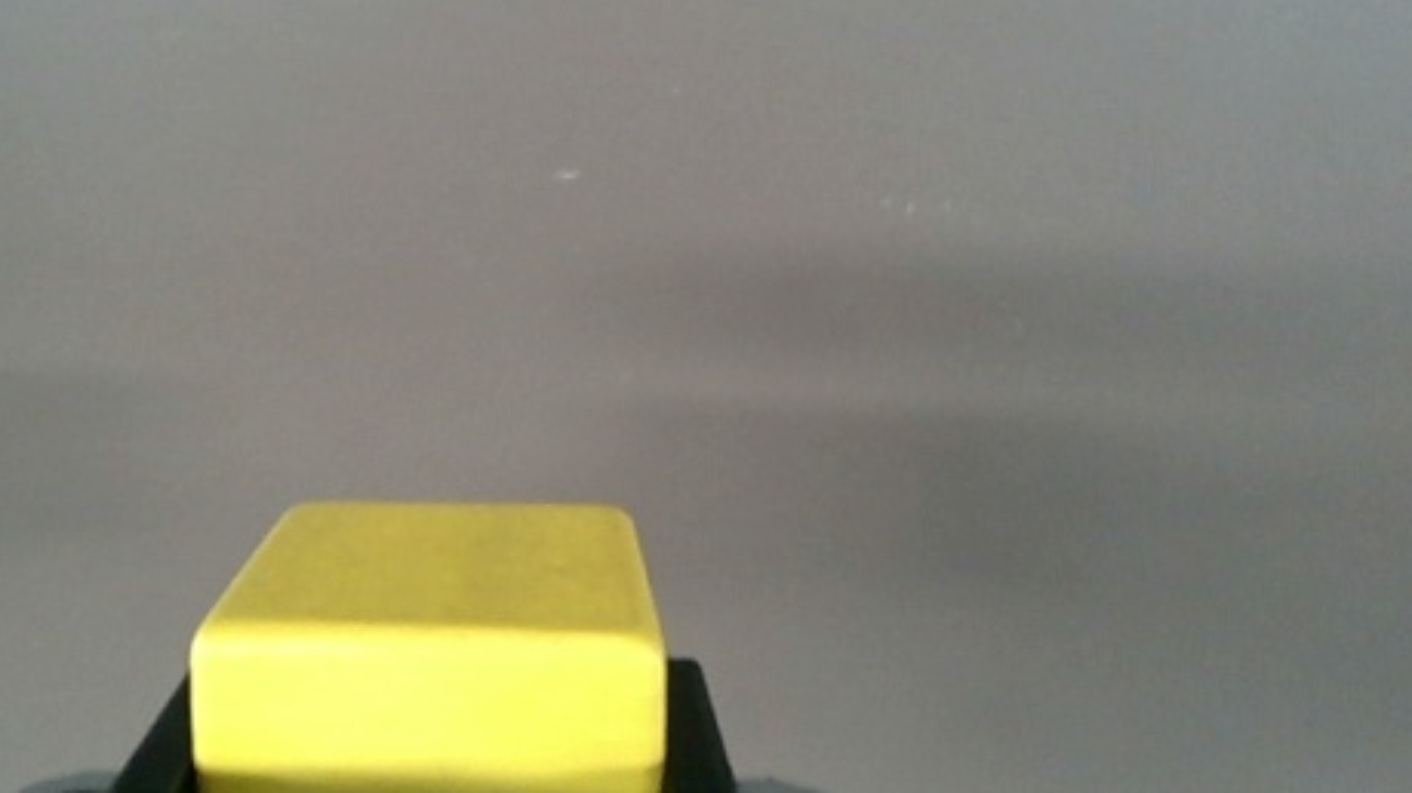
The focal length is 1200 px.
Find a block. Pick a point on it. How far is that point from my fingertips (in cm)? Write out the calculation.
Where the fingertips would meet: pixel (455, 723), depth: about 16.4 cm
Block: pixel (426, 683), depth: about 12.5 cm
Ahead = object depth - fingertip depth = 12.5 - 16.4 = -3.9 cm
Right of the fingertips: about -0.1 cm
Down from the fingertips: about -1.8 cm
Distance = sqrt(ahead^2 + right^2 + down^2) = sqrt((-3.9)^2 + (-0.1)^2 + (-1.8)^2) = 4.3 cm
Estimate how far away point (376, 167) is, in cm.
37.5
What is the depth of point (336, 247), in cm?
38.1
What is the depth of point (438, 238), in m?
0.380
